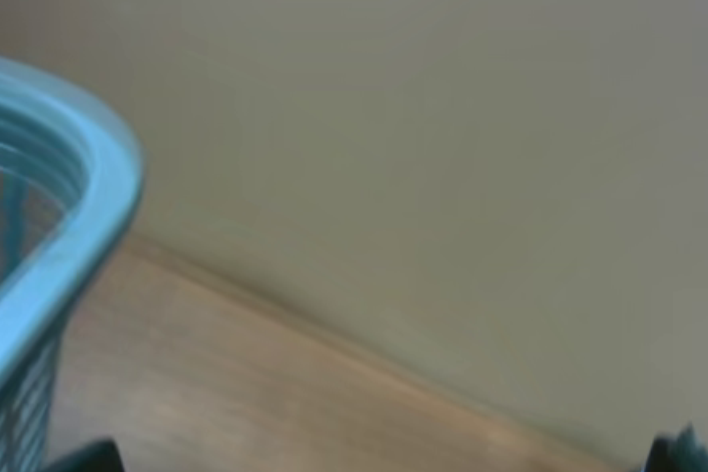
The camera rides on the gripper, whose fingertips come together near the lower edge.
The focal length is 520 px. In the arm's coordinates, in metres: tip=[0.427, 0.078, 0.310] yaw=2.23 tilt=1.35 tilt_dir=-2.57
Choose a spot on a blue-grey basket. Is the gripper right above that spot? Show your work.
Blue-grey basket: at (8, 161)
Going straight down, the gripper lands: below the image
Error right in the image ≈ -0.149 m
Error up in the image ≈ 0.154 m
Image right, in the arm's axes = (cos(yaw), sin(yaw)) = (cos(2.23), sin(2.23)) = (-0.612, 0.790)
Image up, in the arm's axes = (-sin(yaw), cos(yaw)) = (-0.790, -0.612)
Move = error right × image right + error up × image up = -0.149 × (-0.612, 0.790) + 0.154 × (-0.790, -0.612) = (-0.030, -0.212) m
New position = tip + move = (0.427, 0.078) + (-0.030, -0.212) = (0.397, -0.134) m
Length of the move = √((-0.030)² + (-0.212)²) = 0.214 m
Lined up (within 0.02 m)? 0.214 ≥ 0.02, so no
